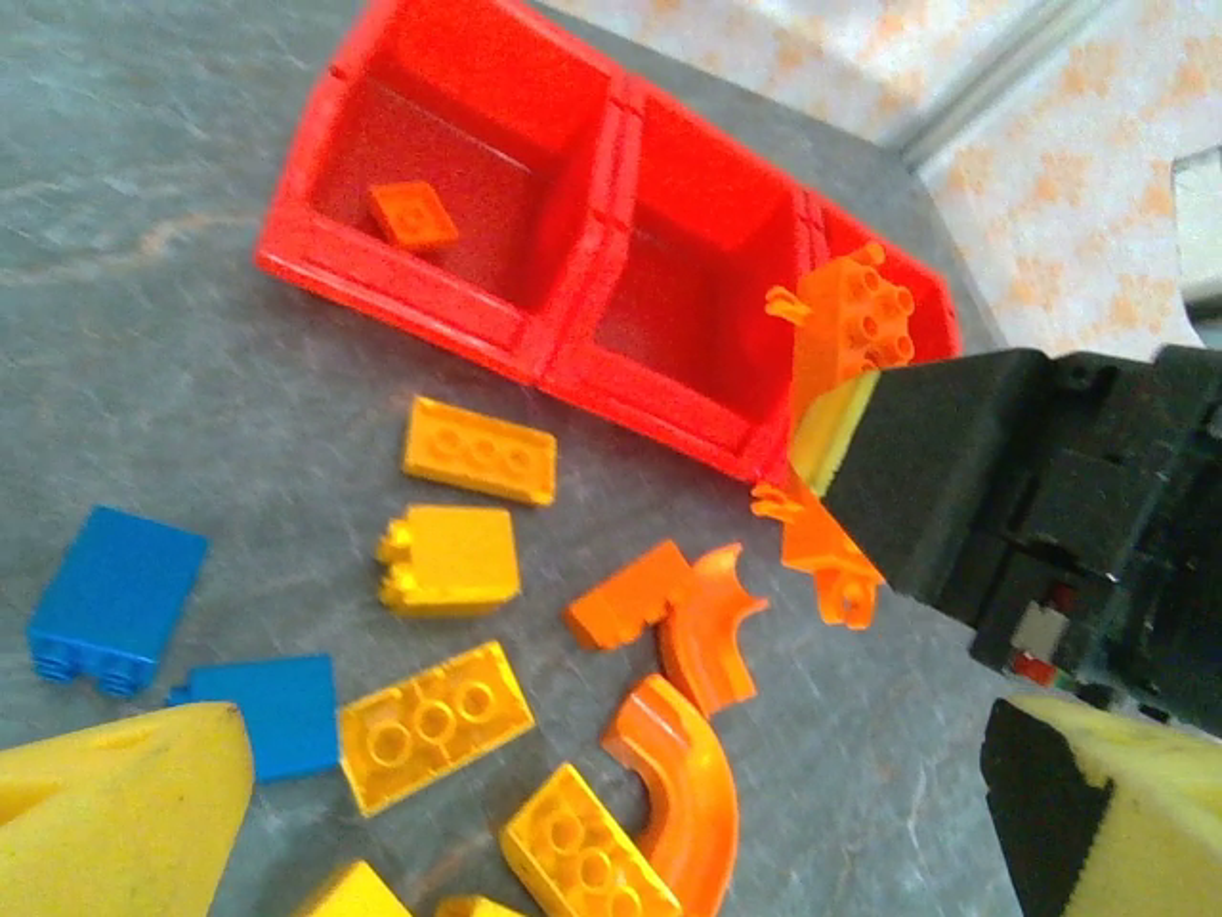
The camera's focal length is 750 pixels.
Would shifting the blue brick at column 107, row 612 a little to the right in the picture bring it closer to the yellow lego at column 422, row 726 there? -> yes
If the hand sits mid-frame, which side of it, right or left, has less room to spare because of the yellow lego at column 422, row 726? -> left
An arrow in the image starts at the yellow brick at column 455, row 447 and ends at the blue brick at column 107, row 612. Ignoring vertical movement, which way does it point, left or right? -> left
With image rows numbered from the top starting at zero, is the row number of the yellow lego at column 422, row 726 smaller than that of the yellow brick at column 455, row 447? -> no
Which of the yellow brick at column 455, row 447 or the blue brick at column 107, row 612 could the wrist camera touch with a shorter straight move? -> the blue brick
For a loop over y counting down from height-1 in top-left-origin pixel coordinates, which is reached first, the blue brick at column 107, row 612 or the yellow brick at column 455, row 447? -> the blue brick
